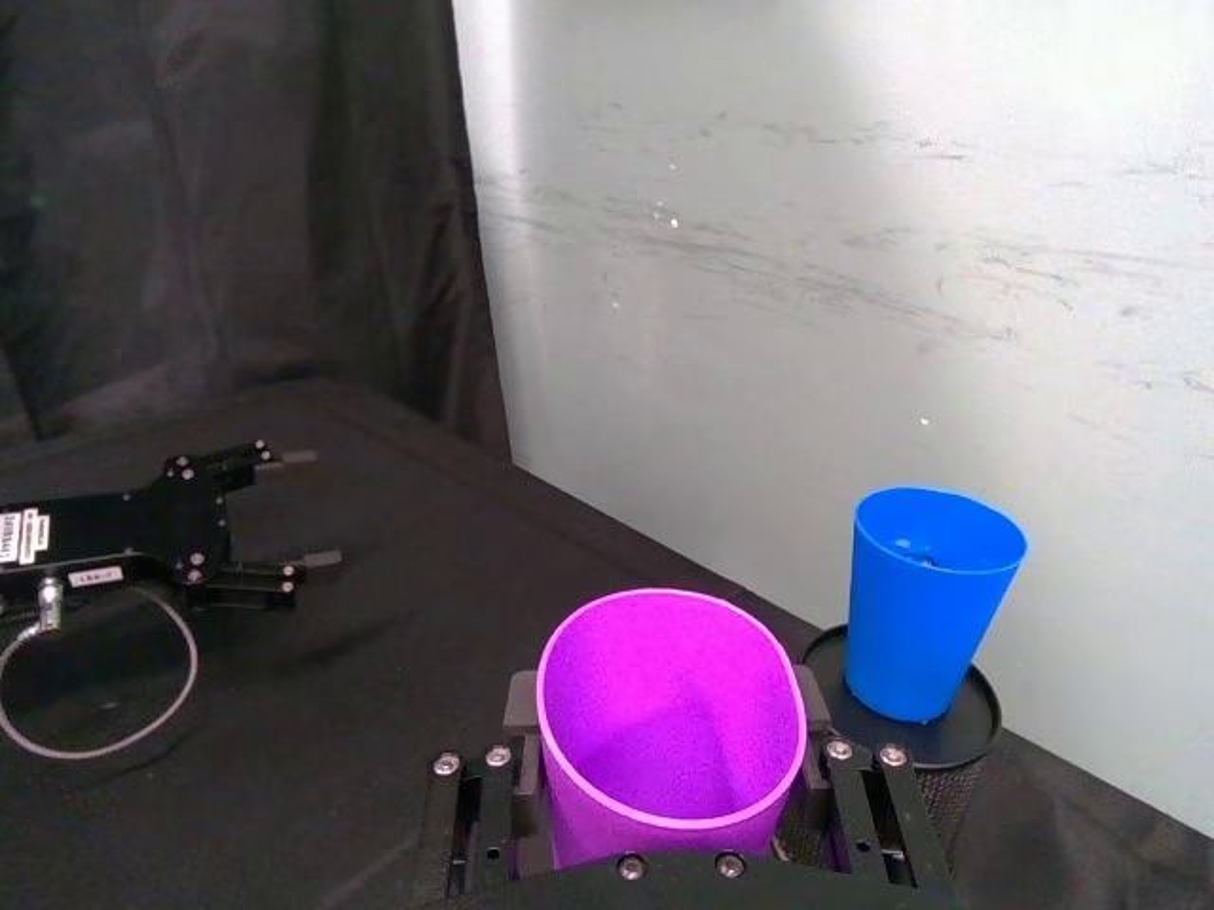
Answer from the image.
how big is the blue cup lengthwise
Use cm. approximately 9.5 centimetres
